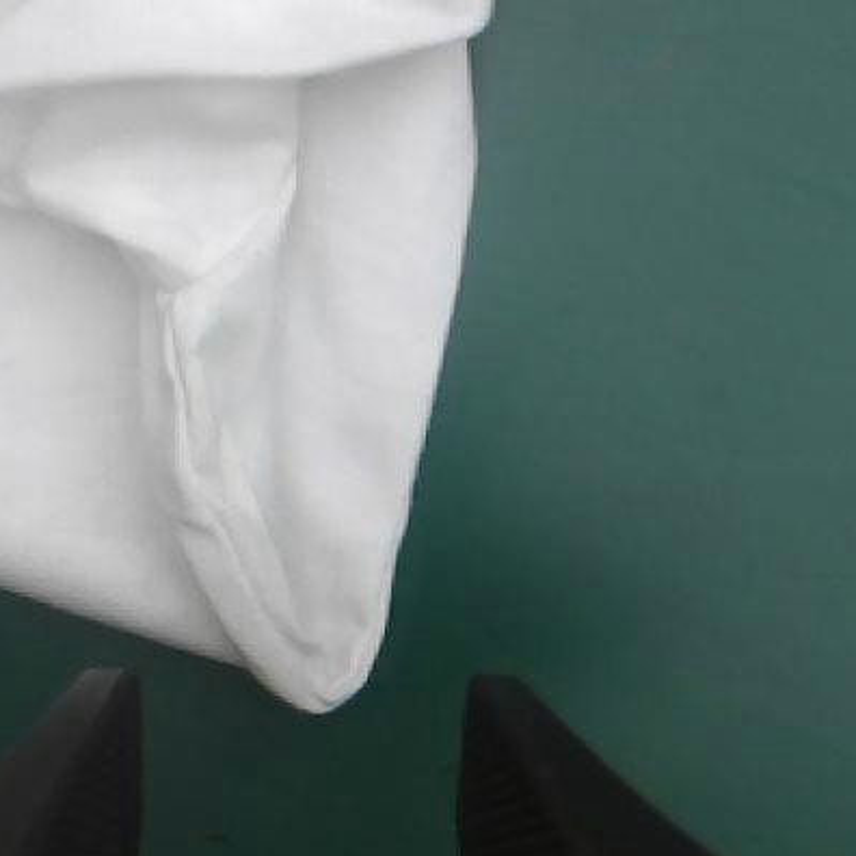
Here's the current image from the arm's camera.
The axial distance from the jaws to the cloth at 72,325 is 3.1 inches.
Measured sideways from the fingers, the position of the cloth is 1.6 inches to the left.
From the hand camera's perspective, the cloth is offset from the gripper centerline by 1.2 inches up.
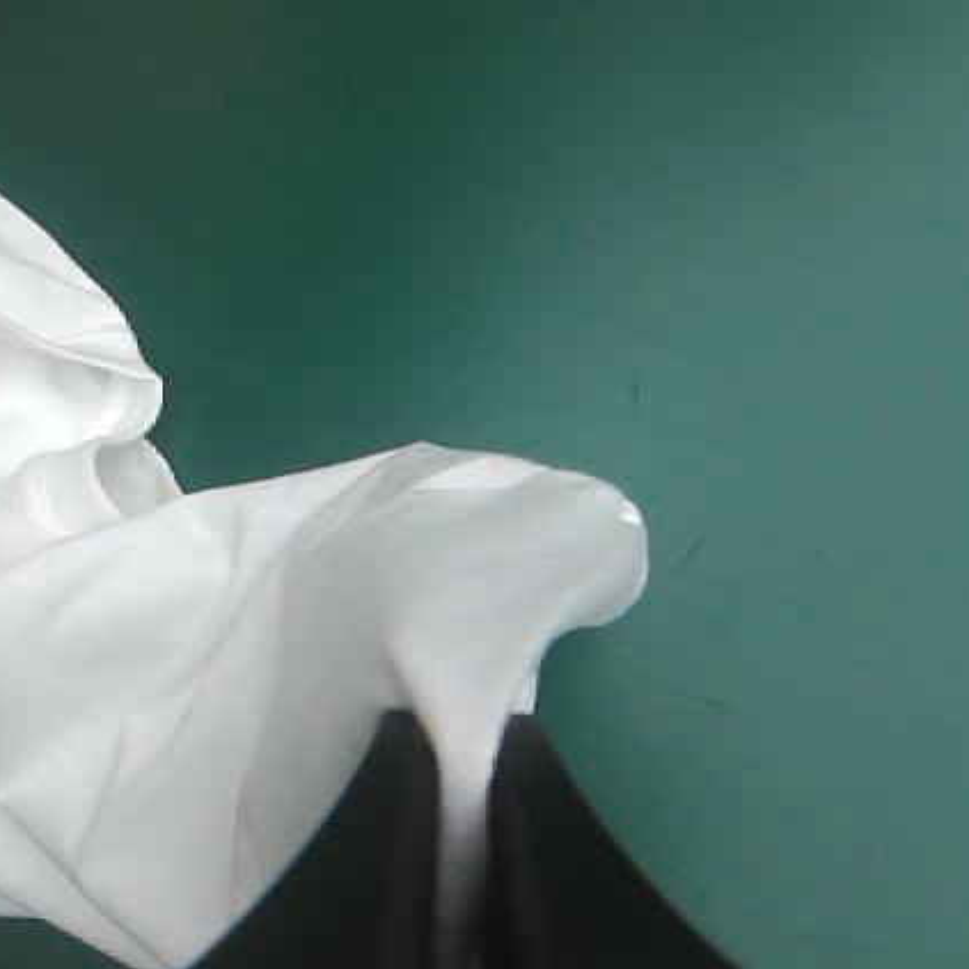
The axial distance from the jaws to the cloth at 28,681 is 5.2 inches.
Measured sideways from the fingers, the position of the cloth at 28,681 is 3.9 inches to the left.
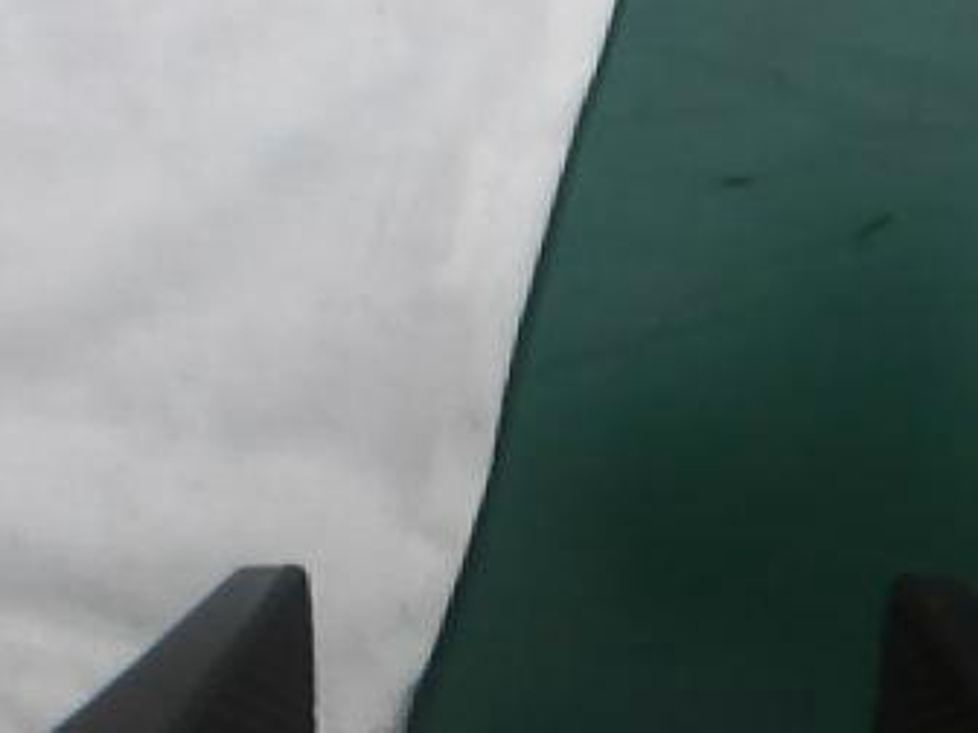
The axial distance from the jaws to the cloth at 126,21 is 4.1 inches.
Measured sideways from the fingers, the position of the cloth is 2.6 inches to the left.
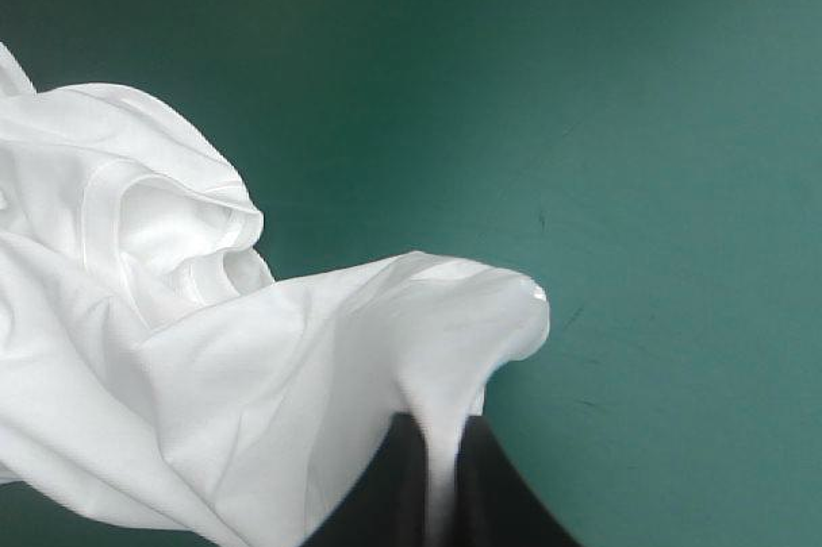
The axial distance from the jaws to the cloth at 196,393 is 5.3 inches.
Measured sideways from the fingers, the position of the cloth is 3.8 inches to the left.
